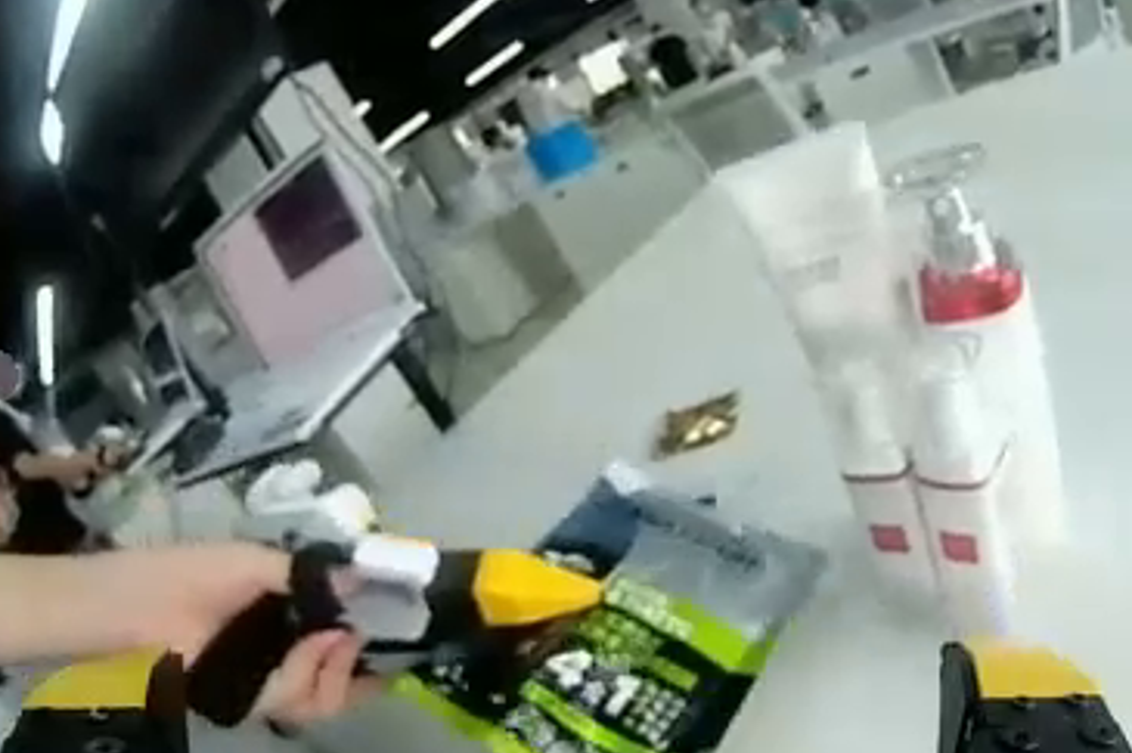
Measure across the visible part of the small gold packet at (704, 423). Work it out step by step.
Physical size ≈ 6.5 cm
Edge pixels: (656, 438), (739, 413)
Apparent size = sqrt((739 - 656)^2 + (438 - 413)^2) = 87 px
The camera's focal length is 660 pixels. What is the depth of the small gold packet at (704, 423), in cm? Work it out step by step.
Distance = focal length * physical size / apparent size = 660 * 6.5 / 87 = 49.3 cm
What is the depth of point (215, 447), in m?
0.774
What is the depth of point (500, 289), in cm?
384.7
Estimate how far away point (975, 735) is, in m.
0.069
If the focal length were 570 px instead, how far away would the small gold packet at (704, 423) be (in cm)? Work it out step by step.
Distance = focal length * physical size / apparent size = 570 * 6.5 / 87 = 42.6 cm
